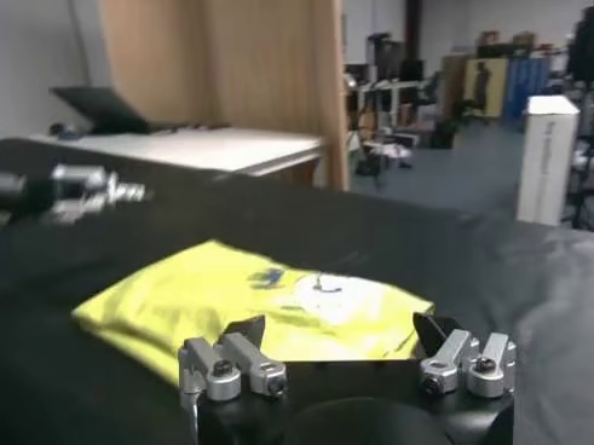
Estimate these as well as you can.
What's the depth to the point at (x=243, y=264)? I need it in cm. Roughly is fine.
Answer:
44
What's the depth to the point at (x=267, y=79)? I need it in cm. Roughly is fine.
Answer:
179
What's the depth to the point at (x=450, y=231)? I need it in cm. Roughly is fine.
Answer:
56
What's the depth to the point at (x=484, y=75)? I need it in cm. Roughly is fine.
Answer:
651
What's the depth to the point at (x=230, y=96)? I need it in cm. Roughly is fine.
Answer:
190
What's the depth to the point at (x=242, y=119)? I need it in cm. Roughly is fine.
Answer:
191
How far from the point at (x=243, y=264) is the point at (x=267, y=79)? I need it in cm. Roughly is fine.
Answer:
152
